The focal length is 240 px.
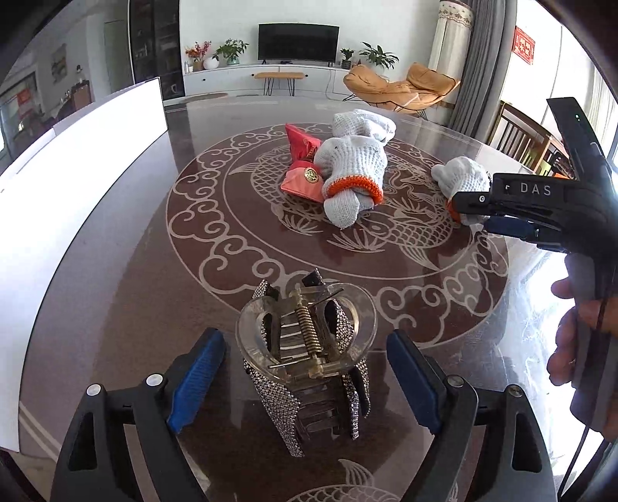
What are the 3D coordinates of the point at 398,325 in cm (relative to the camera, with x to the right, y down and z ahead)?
(5.6, 3.4, 12.9)

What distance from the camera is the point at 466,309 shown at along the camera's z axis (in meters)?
0.137

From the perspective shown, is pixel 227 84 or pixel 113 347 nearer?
pixel 113 347

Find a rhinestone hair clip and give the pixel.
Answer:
(309, 359)

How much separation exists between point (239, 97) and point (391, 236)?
47.4 cm

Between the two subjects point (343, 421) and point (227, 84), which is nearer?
point (343, 421)

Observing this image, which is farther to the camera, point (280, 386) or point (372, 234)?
point (372, 234)

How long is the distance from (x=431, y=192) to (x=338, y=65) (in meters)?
2.757

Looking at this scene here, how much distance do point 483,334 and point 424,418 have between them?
103mm

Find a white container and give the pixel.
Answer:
(58, 232)

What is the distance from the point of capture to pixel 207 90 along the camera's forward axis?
2.050 meters

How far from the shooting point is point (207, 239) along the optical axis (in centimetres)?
15.9

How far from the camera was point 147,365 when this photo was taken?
103 mm

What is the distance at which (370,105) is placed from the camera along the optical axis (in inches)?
54.62

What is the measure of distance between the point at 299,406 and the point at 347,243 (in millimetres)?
115

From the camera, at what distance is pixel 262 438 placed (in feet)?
0.294

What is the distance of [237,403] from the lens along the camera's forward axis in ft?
0.324

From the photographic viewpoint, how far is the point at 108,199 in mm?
188

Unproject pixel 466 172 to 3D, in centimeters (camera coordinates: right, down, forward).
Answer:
(16.0, -9.4, 17.8)
